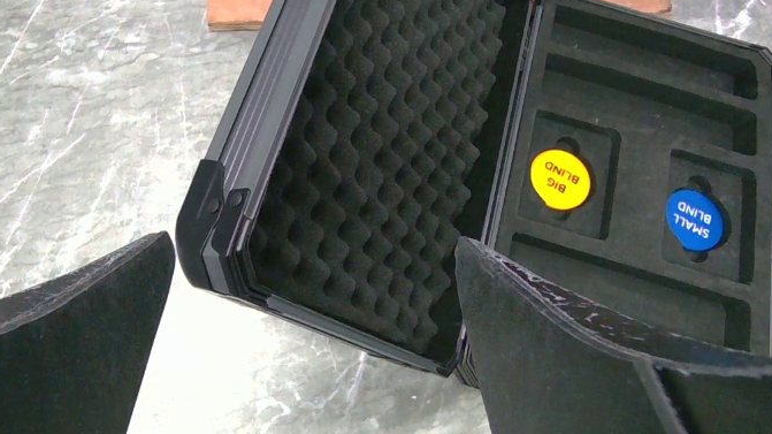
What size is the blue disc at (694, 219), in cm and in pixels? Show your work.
Actual size ~ 4.8 cm
Endpoints: (675, 193), (715, 246)
Apparent size = sqrt((715 - 675)**2 + (246 - 193)**2) = 66 px
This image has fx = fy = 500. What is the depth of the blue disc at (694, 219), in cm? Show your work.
Depth = focal length * actual size / apparent size = 500 * 4.8 / 66 = 36.4 cm
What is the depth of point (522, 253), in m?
0.362
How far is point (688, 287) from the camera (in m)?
0.350
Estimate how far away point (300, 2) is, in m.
0.213
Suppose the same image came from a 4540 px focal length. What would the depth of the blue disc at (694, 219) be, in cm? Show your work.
Depth = focal length * actual size / apparent size = 4540 * 4.8 / 66 = 330.2 cm
